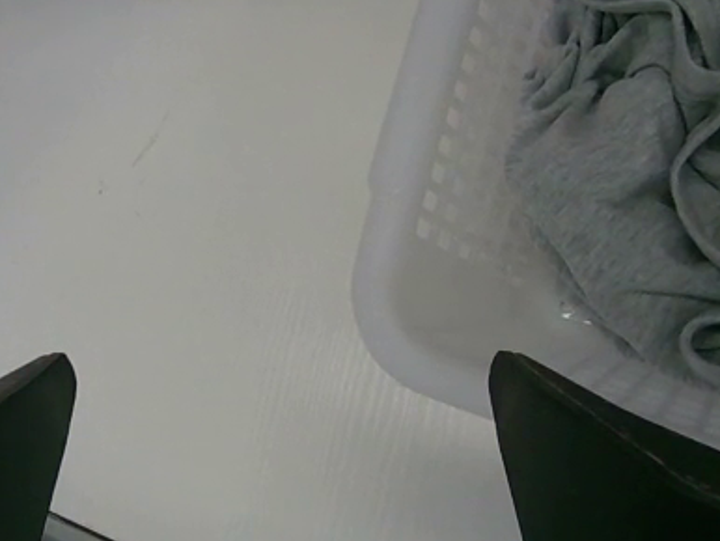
I want to know how far the surface at <163, 159> is from the surface at <659, 342>. Give it in centimetres.
30.7cm.
Where along the depth axis is the surface at <228, 510>, counting from the camera, in centimetres?
37.0cm.
What's the range from the camera to the surface at <163, 159>, in centimetres?
44.3cm.
